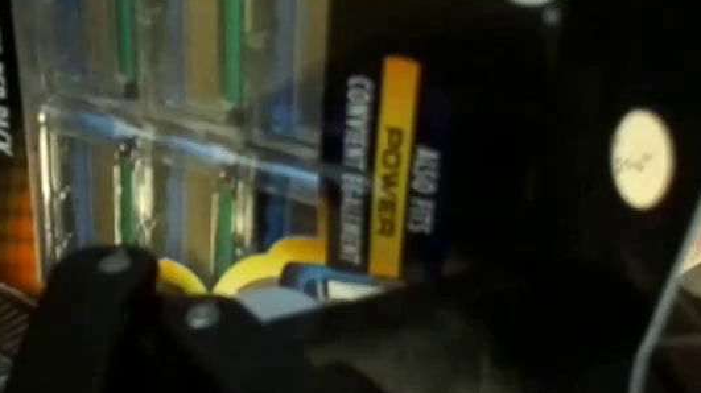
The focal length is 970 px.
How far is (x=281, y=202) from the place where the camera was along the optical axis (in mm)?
134

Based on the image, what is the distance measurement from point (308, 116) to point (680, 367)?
0.176ft

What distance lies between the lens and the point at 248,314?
0.377ft

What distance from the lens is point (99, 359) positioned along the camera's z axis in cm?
10.5

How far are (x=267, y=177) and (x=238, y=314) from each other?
2.5 cm

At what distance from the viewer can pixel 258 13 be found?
122 mm

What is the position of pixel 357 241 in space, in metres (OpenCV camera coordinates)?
(0.001, 0.006, 0.131)

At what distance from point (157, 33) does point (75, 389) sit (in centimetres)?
5.1

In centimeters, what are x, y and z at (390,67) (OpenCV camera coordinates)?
(0.5, -1.6, 11.6)

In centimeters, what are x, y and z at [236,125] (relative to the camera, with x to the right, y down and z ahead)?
(-1.6, -1.0, 13.2)

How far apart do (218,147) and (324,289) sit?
2.5cm

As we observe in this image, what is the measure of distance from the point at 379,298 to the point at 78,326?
0.036 m

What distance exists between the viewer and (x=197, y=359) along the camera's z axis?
0.106 metres

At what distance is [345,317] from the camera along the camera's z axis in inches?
4.67

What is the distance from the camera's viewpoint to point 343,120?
0.123m

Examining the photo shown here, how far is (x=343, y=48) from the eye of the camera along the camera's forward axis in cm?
11.8

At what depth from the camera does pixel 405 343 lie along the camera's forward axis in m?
0.122
